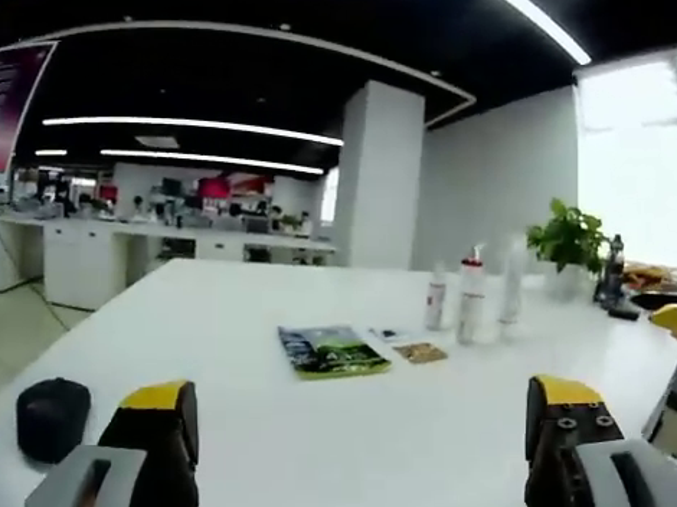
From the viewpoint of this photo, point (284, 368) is 32.4 centimetres away.
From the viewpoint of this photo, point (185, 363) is 28.6 centimetres away.
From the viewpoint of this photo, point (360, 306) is 63.7 centimetres away.
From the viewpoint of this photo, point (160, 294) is 51.4 centimetres away.
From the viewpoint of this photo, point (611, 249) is 66.5 centimetres away.
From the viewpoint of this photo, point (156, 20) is 177.2 centimetres away.
